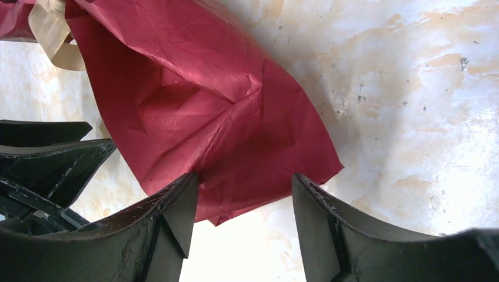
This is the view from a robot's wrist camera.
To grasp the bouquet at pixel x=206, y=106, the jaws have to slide left.
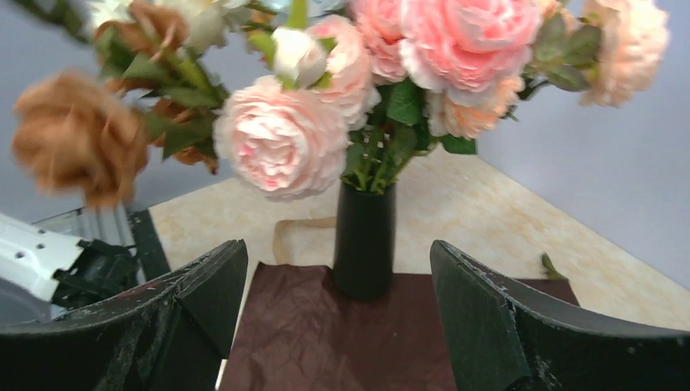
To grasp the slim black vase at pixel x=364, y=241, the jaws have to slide right.
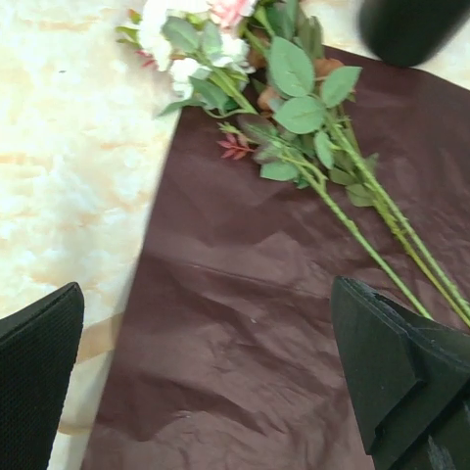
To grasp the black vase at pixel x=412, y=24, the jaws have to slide right.
